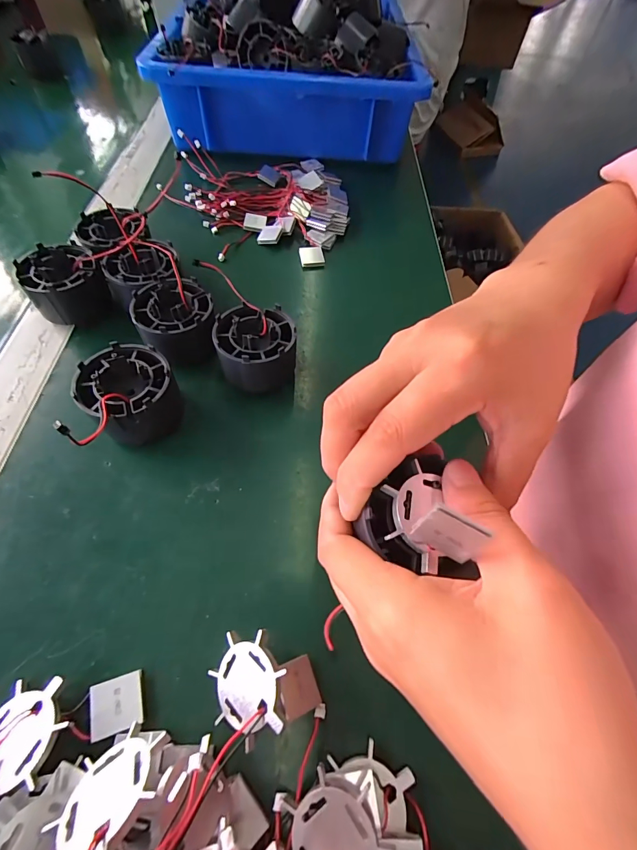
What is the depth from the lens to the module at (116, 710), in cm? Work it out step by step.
Edges: (140, 670), (91, 742)
Real span across the line of sight ~ 3.8 cm
Span in pixels = sqrt((140 - 91)**2 + (742 - 670)**2) = 87 px
Focal length ~ 370 px
Depth = focal length * real span / span in pixels = 370 * 3.8 / 87 = 16.2 cm
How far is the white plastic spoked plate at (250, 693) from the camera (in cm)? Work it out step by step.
Edges: (231, 632), (247, 752)
Real span across the line of sight ~ 5.1 cm
Span in pixels = sqrt((247 - 231)**2 + (752 - 632)**2) = 121 px
Depth = focal length * real span / span in pixels = 370 * 5.1 / 121 = 15.6 cm
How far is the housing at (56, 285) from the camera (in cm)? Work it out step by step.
Edges: (19, 285), (107, 285)
Real span across the line of sight ~ 6.4 cm
Span in pixels = 107 - 19 = 88 px
Depth = focal length * real span / span in pixels = 370 * 6.4 / 88 = 26.9 cm
